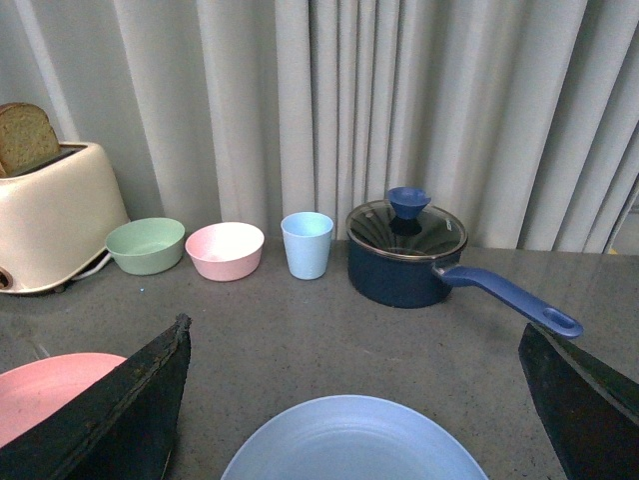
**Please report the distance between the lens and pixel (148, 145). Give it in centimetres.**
About 63.2 cm

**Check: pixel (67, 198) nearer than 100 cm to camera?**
Yes

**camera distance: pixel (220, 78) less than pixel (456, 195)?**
Yes

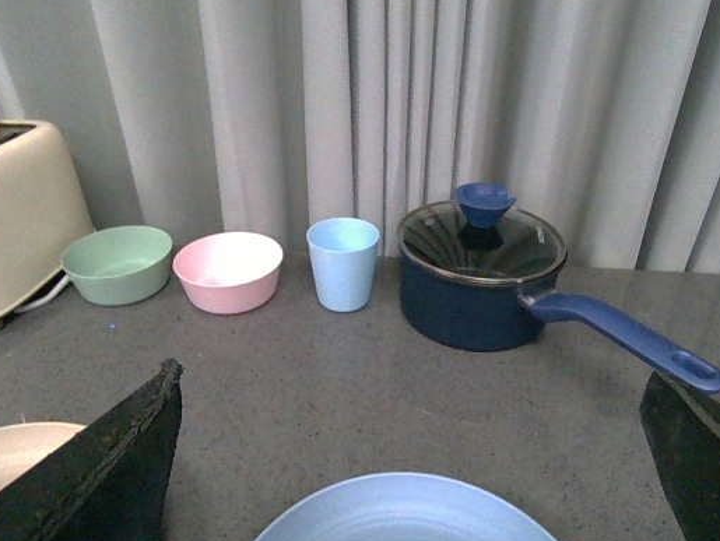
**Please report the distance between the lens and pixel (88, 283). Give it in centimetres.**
About 58.4 cm

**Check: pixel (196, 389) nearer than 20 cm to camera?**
No

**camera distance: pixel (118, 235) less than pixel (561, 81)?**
No

